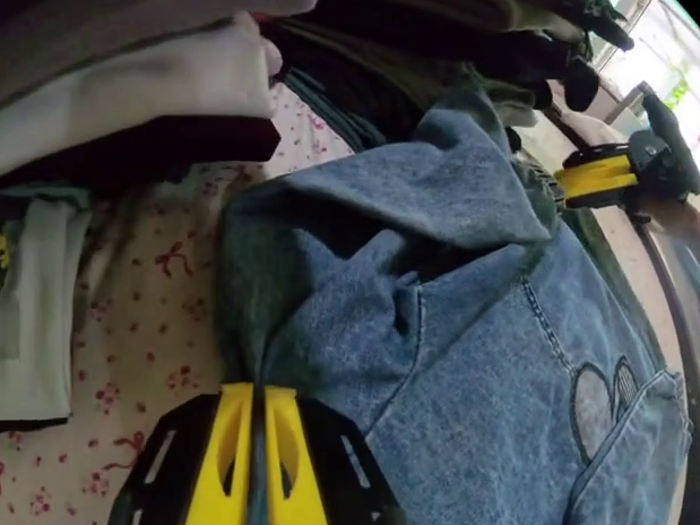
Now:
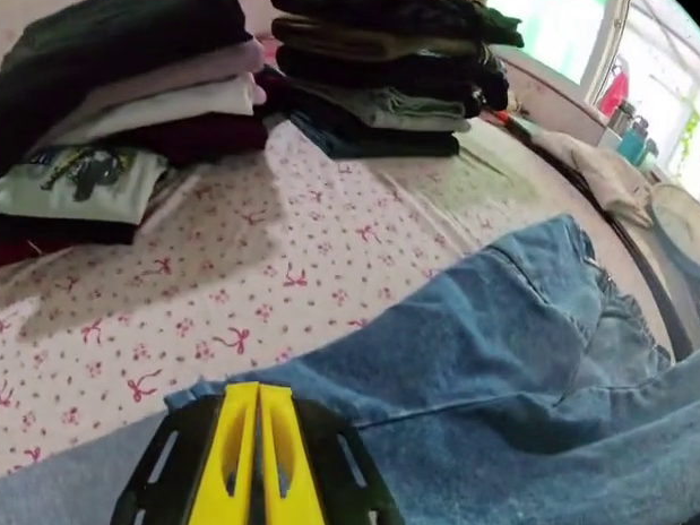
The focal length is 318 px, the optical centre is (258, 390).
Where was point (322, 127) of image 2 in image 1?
[352, 109]
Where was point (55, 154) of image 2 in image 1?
out of view
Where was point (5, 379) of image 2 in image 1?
out of view
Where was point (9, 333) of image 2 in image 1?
out of view
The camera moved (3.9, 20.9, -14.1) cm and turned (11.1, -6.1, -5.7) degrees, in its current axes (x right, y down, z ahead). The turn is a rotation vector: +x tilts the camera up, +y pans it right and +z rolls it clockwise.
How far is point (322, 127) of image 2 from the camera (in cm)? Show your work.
In image 1: (352, 109)
Lens distortion: too large to triangulate
Estimated depth ~ 41.4 cm
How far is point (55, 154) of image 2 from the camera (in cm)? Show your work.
In image 1: out of view, so can't triangulate
Estimated depth ~ 26.2 cm
